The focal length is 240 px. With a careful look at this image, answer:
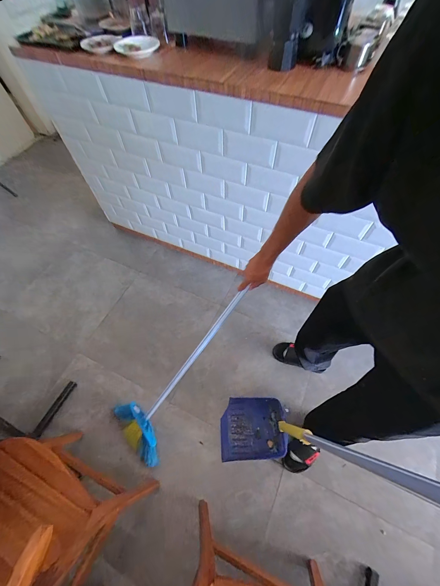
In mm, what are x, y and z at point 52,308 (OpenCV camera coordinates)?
(-1082, 103, 1551)

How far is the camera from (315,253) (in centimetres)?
110.3

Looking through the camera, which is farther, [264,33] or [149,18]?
[149,18]

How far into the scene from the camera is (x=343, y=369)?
1199 mm

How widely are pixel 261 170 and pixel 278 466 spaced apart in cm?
122.6

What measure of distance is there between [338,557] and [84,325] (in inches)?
61.56

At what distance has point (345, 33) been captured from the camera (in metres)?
0.717

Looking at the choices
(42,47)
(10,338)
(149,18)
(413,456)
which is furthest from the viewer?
(10,338)

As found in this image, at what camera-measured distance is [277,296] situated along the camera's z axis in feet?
4.807

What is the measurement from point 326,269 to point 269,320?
0.447 m

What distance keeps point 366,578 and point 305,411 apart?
0.558m

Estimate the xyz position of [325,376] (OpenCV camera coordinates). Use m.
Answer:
(0.532, 0.422, 1.208)

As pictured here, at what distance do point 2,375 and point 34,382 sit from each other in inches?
7.53

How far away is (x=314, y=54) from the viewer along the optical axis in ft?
2.586

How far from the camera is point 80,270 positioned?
1673 mm

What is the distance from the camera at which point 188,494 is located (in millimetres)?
989

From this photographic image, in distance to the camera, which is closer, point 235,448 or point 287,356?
point 235,448

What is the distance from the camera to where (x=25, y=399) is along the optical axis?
4.098ft

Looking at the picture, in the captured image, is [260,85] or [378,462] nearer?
[378,462]

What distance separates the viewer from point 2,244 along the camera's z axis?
171.4 centimetres

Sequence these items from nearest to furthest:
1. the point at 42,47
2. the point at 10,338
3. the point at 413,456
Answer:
the point at 42,47, the point at 413,456, the point at 10,338

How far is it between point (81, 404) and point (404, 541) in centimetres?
151.0

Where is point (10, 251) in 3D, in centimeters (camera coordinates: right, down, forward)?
(-150.1, -29.5, 172.0)
